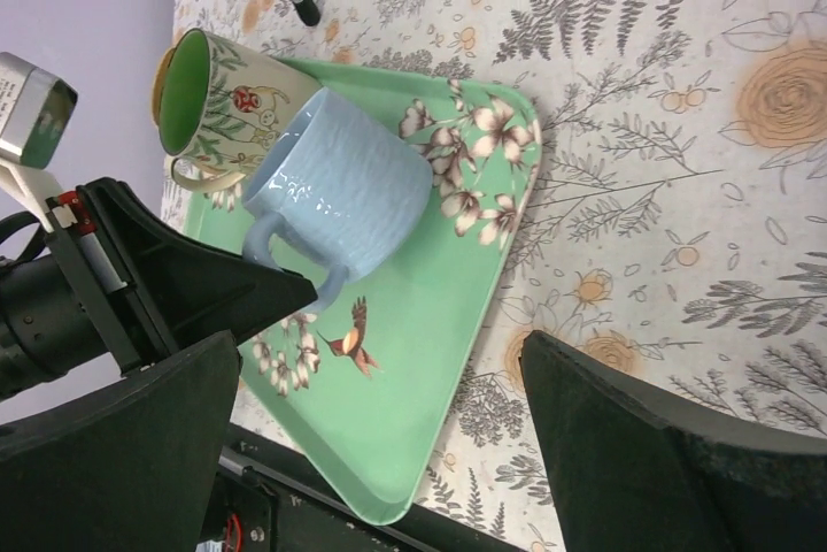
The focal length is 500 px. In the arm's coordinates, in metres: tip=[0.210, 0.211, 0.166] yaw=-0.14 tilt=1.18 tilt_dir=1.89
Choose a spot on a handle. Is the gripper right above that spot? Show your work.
Handle: at (267, 227)
Where the gripper would land: (606, 337)
Offset right in the picture ≈ -0.135 m
Offset up in the picture ≈ 0.063 m
Picture right, in the arm's axes = (cos(yaw), sin(yaw)) = (cos(-0.14), sin(-0.14)) = (0.990, -0.140)
Picture up, in the arm's axes = (-sin(yaw), cos(yaw)) = (0.140, 0.990)
Move = offset right × picture right + offset up × picture up = -0.135 × (0.990, -0.140) + 0.063 × (0.140, 0.990) = (-0.125, 0.081) m
New position = tip + move = (0.210, 0.211) + (-0.125, 0.081) = (0.085, 0.292) m
Length of the move = √((-0.125)² + 0.081²) = 0.149 m
Lined up (within 0.02 m)? 0.149 ≥ 0.02, so no
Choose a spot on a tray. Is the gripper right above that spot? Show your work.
Tray: at (357, 407)
Where the gripper would land: (606, 337)
Offset right in the picture ≈ -0.193 m
Offset up in the picture ≈ -0.055 m
Picture right, in the arm's axes = (cos(yaw), sin(yaw)) = (cos(-0.14), sin(-0.14)) = (0.990, -0.140)
Picture up, in the arm's axes = (-sin(yaw), cos(yaw)) = (0.140, 0.990)
Move = offset right × picture right + offset up × picture up = -0.193 × (0.990, -0.140) + (-0.055) × (0.140, 0.990) = (-0.199, -0.027) m
New position = tip + move = (0.210, 0.211) + (-0.199, -0.027) = (0.011, 0.184) m
Length of the move = √((-0.199)² + (-0.027)²) = 0.201 m
Lined up (within 0.02 m)? 0.201 ≥ 0.02, so no
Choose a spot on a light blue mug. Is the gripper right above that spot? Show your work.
Light blue mug: at (338, 192)
Where the gripper would land: (606, 337)
Offset right in the picture ≈ -0.105 m
Offset up in the picture ≈ 0.082 m
Picture right, in the arm's axes = (cos(yaw), sin(yaw)) = (cos(-0.14), sin(-0.14)) = (0.990, -0.140)
Picture up, in the arm's axes = (-sin(yaw), cos(yaw)) = (0.140, 0.990)
Move = offset right × picture right + offset up × picture up = -0.105 × (0.990, -0.140) + 0.082 × (0.140, 0.990) = (-0.092, 0.096) m
New position = tip + move = (0.210, 0.211) + (-0.092, 0.096) = (0.118, 0.307) m
Length of the move = √((-0.092)² + 0.096²) = 0.133 m
Lined up (within 0.02 m)? 0.133 ≥ 0.02, so no
